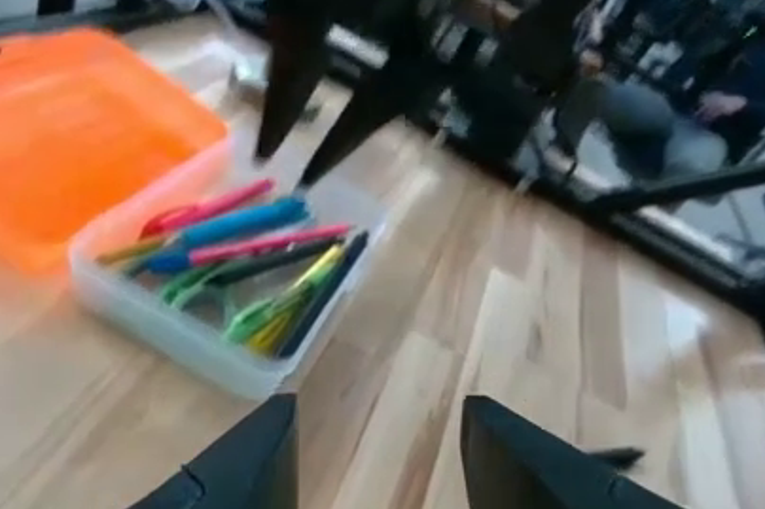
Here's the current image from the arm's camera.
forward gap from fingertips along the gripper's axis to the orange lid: 31.8 centimeters
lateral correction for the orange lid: left 20.9 centimeters
